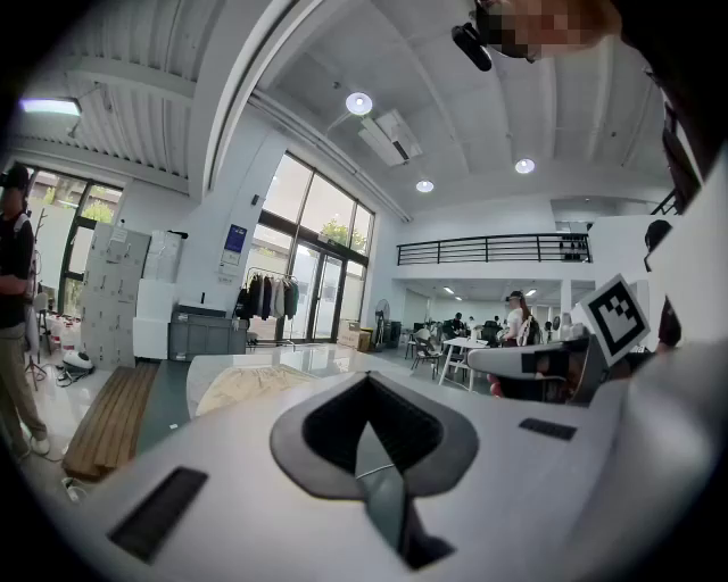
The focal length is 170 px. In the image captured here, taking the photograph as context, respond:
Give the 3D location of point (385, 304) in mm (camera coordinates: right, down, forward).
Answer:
(540, 360, 4605)

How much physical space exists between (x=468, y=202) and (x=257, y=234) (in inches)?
247.74

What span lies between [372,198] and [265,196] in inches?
131.92

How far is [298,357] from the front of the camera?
3.305ft

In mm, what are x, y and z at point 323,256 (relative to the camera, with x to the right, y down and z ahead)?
(-1050, -878, 4241)

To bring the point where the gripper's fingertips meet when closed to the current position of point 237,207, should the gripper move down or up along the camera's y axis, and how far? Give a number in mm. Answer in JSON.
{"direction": "up", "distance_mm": 1493}

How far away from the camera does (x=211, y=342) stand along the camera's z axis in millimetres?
1852

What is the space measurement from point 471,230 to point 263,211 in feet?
18.735

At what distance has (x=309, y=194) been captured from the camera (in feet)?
12.538

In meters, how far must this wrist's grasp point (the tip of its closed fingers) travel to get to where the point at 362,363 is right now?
1.094

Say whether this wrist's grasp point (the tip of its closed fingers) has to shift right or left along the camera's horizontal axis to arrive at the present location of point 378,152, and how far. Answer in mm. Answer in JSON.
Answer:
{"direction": "right", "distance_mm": 330}

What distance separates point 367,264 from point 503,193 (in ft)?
16.668

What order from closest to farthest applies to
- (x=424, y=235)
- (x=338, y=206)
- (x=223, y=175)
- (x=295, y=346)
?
(x=223, y=175), (x=295, y=346), (x=338, y=206), (x=424, y=235)

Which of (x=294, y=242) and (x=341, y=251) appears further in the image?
(x=341, y=251)

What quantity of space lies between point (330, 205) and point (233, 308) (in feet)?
11.423

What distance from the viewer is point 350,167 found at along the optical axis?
3.994 m

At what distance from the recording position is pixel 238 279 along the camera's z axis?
2.517 m

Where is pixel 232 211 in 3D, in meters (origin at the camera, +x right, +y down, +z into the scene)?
(-2.242, -1.340, 2.335)

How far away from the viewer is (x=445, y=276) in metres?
4.982

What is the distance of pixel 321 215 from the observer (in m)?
4.145

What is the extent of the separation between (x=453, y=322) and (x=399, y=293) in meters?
2.390

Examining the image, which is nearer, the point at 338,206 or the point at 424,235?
the point at 338,206

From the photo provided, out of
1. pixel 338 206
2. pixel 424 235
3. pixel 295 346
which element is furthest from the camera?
pixel 424 235

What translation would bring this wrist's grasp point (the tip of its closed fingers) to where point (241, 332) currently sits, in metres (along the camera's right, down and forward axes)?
(-1.849, 0.571, 2.099)

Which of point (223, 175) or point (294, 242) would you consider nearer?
point (223, 175)

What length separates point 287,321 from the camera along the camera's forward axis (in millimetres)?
3587

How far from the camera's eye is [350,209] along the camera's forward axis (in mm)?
4956
